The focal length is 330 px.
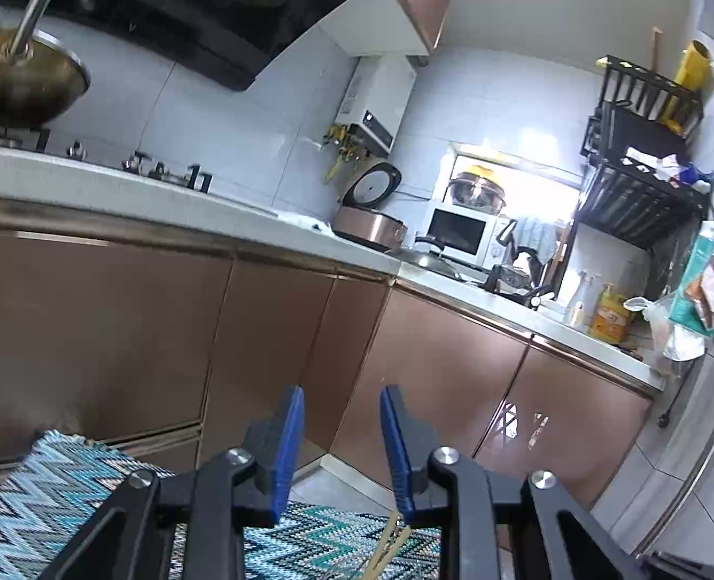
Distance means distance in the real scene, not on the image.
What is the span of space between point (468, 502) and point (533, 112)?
1813mm

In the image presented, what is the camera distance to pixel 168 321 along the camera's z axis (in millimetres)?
408

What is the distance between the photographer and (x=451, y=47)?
151.1 centimetres

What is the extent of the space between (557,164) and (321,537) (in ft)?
5.461

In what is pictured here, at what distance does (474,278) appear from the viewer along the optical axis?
1.382 metres

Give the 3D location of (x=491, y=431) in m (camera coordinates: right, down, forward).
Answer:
(0.394, 0.402, 0.828)

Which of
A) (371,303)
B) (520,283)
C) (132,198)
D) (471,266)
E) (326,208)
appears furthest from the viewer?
(326,208)

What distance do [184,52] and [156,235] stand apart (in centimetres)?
70.9

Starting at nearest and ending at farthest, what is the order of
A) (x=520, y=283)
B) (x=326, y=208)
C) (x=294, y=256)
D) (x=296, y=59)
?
(x=294, y=256) < (x=296, y=59) < (x=520, y=283) < (x=326, y=208)

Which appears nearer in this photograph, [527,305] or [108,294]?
[108,294]

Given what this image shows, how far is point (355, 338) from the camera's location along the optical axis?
3.047 feet

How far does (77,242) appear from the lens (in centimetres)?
26.0

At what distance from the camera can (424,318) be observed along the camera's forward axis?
3.126 feet

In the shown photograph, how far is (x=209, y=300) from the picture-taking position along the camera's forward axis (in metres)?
0.463

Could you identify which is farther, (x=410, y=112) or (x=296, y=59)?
(x=410, y=112)

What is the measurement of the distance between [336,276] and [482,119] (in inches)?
51.44

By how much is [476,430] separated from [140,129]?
1.294m

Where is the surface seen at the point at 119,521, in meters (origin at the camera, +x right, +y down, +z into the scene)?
(-0.054, 0.052, 0.046)

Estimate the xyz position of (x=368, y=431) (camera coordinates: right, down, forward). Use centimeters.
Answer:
(4.1, 46.4, 101.3)

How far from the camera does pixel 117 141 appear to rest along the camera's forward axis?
0.646m

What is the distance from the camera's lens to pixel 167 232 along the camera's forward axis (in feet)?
1.193

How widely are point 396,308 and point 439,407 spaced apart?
32.8 centimetres

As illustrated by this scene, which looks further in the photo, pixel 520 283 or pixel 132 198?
pixel 520 283
